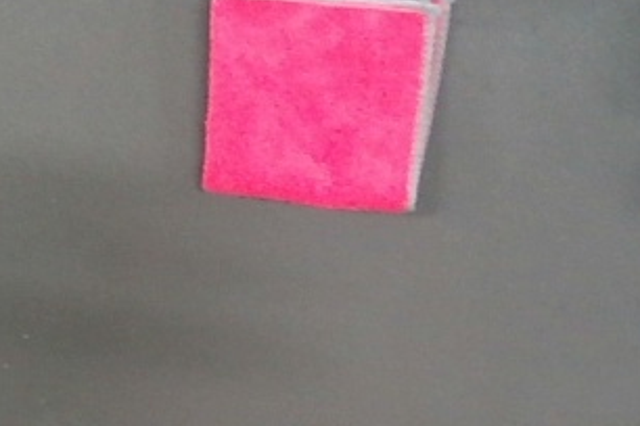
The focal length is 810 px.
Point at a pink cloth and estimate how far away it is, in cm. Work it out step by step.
Position in the image: (325, 78)
Edge pixels: (210, 83), (431, 100)
Apparent size = sqrt((431 - 210)^2 + (100 - 83)^2) = 222 px
Actual size ≈ 11.9 cm
Depth = focal length * actual size / apparent size = 810 * 11.9 / 222 = 43.4 cm
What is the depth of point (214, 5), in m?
0.42
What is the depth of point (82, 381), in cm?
52.4
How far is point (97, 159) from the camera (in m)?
0.47
